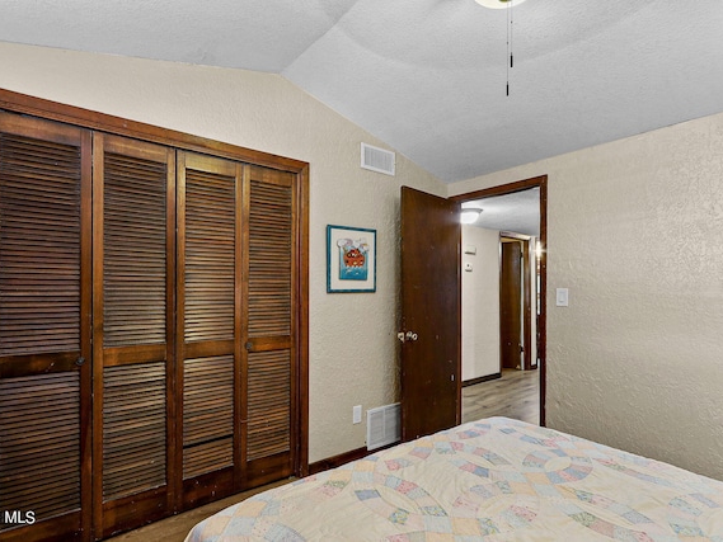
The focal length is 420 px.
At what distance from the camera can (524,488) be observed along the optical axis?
1376mm

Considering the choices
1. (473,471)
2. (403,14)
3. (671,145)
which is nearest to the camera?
(473,471)

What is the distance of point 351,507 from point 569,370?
2195mm

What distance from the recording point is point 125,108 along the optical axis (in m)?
2.12

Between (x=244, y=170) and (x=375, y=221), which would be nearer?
(x=244, y=170)

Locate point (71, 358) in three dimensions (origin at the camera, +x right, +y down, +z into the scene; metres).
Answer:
(-1.37, 0.42, 1.96)

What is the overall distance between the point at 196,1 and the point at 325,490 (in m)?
1.99

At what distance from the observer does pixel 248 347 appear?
253 cm

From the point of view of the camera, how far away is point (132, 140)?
2149mm

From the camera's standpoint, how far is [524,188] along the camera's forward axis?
3201mm

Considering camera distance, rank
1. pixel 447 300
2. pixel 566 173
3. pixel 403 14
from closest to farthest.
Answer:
pixel 403 14
pixel 566 173
pixel 447 300

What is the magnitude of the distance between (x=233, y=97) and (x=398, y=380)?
92.6 inches

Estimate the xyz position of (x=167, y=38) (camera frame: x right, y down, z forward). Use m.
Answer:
(-0.94, -1.12, 2.01)

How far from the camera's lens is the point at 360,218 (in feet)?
10.1

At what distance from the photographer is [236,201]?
8.17 feet

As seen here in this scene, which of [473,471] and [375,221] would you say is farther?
[375,221]

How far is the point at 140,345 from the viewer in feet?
7.08

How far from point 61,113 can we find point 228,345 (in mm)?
1427

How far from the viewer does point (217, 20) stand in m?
1.94

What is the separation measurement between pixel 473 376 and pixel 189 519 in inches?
160

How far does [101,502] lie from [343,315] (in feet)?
5.58

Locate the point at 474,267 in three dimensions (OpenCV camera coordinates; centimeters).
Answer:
(152, -5, 569)

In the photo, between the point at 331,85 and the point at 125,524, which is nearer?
the point at 125,524
